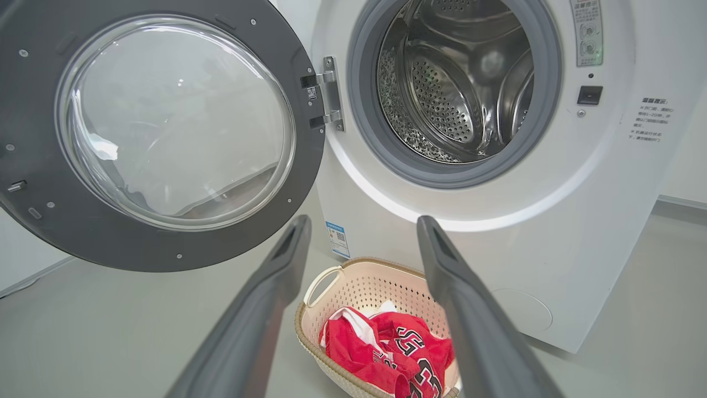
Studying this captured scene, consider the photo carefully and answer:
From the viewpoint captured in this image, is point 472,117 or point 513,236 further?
point 472,117

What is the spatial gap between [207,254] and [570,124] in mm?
535

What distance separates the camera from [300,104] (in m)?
0.453

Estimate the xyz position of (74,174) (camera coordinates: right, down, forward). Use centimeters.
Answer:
(-32.2, -2.7, 30.3)

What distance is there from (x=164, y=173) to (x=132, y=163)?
0.035 meters

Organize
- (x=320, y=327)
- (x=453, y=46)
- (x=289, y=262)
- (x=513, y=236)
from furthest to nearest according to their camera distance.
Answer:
(x=453, y=46)
(x=320, y=327)
(x=513, y=236)
(x=289, y=262)

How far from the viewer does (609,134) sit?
0.944 feet

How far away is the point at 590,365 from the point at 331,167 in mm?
596

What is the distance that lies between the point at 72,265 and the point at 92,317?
1.195ft

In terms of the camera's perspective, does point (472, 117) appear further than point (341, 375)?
Yes

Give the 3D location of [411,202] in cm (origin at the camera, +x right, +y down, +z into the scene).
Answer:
(11.4, 0.9, 51.9)

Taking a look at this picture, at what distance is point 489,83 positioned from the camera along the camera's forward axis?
25.65 inches

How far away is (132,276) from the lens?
2.647ft

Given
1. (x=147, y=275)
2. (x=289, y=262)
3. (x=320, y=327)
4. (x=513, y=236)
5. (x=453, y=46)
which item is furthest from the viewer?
(x=147, y=275)

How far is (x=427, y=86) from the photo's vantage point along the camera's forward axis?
72.2 cm

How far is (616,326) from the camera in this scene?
1.651 ft

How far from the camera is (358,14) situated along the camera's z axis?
403mm

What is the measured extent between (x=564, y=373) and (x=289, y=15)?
766 millimetres

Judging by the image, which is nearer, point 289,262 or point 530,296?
point 289,262

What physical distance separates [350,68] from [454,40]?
34.6 centimetres

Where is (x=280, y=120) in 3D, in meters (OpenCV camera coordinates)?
(-0.112, -0.121, 0.427)

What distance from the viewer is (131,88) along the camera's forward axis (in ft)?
0.977

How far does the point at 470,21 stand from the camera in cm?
60.3
